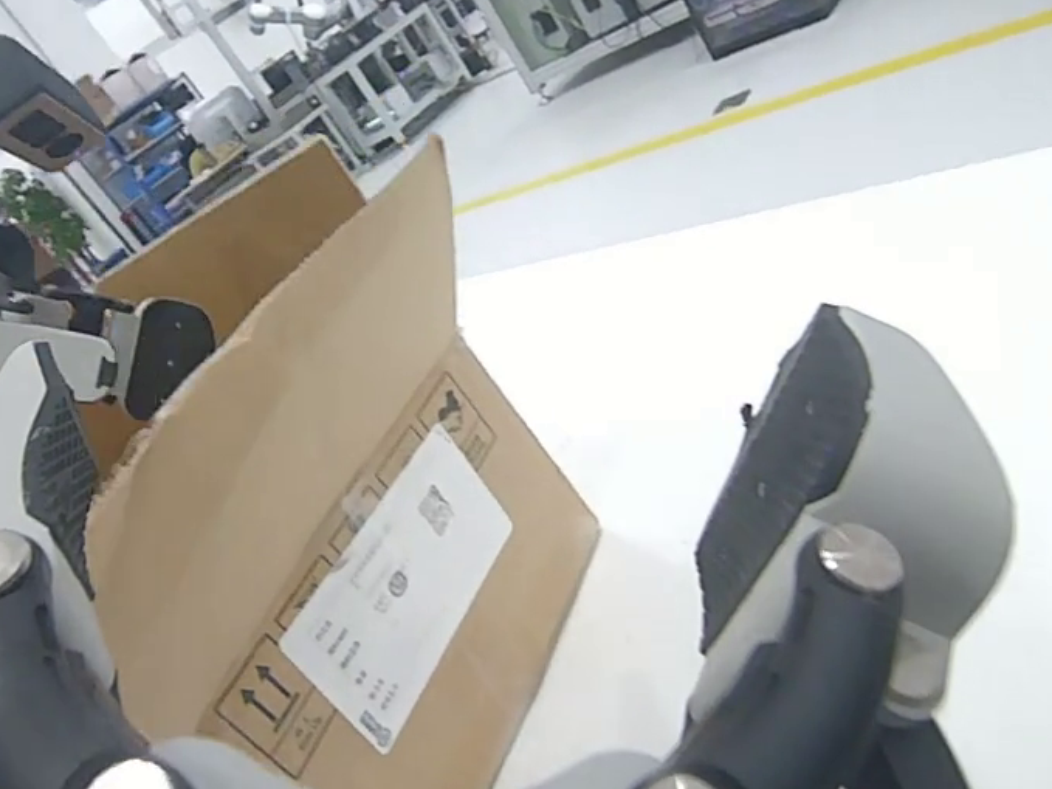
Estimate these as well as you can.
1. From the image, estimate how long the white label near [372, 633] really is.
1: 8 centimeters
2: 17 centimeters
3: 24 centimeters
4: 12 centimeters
4: 12 centimeters
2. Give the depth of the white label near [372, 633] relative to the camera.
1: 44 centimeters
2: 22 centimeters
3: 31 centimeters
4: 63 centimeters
3: 31 centimeters
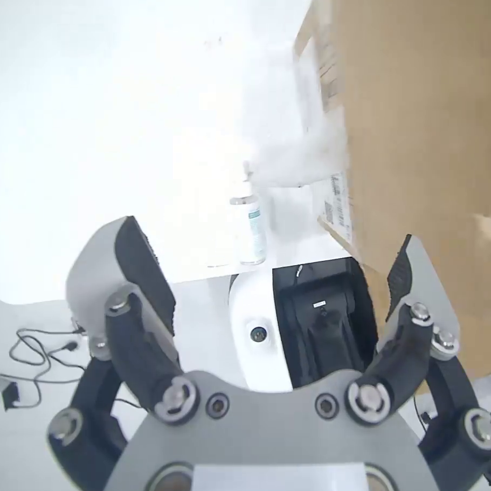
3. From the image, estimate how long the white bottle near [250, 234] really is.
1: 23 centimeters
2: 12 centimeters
2: 12 centimeters
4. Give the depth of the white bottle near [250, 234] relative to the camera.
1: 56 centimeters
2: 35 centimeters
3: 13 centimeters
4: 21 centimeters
2: 35 centimeters
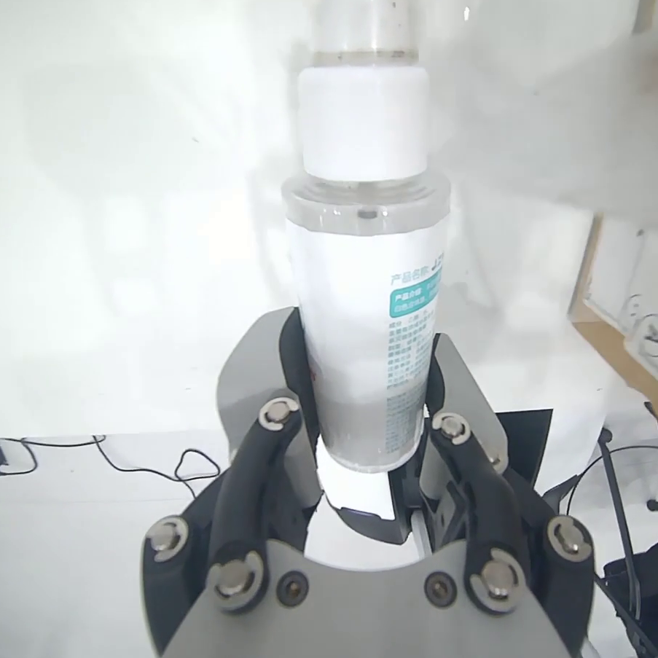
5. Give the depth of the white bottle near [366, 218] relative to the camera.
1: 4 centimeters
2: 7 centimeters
2: 7 centimeters
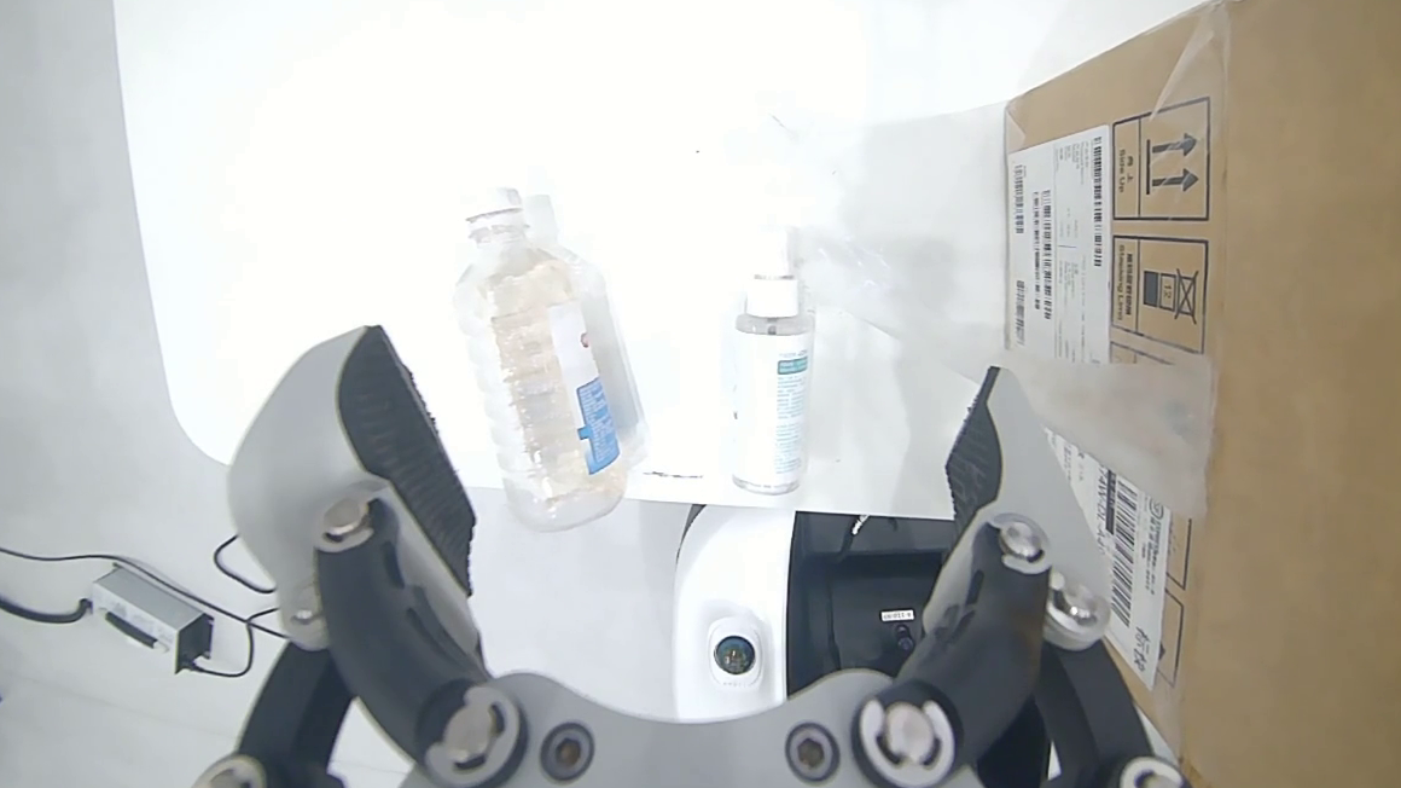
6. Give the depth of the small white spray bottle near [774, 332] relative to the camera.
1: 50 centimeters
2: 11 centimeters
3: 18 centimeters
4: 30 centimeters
4: 30 centimeters
